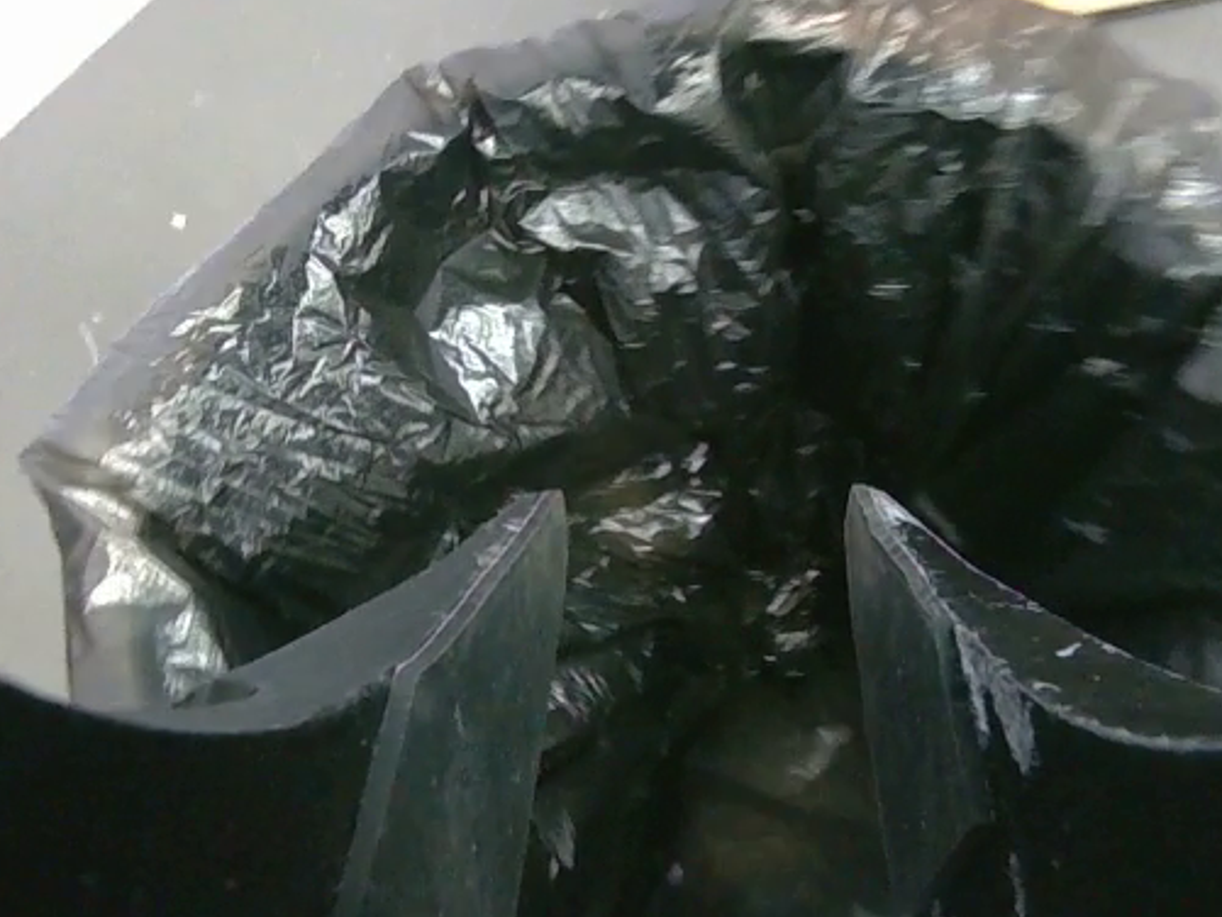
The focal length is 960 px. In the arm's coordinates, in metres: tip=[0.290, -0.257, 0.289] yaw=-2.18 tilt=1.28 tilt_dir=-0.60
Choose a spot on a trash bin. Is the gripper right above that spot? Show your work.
Trash bin: pixel (757, 249)
Where the gripper would land: (719, 661)
Gap right in the image ≈ 0.011 m
Gap up in the image ≈ 0.080 m
Image right, in the arm's axes = (cos(yaw), sin(yaw)) = (cos(-2.18), sin(-2.18)) = (-0.572, -0.820)
Image up, in the arm's axes = (-sin(yaw), cos(yaw)) = (0.820, -0.572)
Move = gap right × image right + gap up × image up = 0.011 × (-0.572, -0.820) + 0.080 × (0.820, -0.572) = (0.059, -0.055) m
Target = tip + move = (0.290, -0.257) + (0.059, -0.055) = (0.349, -0.312) m
Length of the move = √(0.059² + (-0.055)²) = 0.081 m
Lined up (within 0.02 m)? 0.081 ≥ 0.02, so no
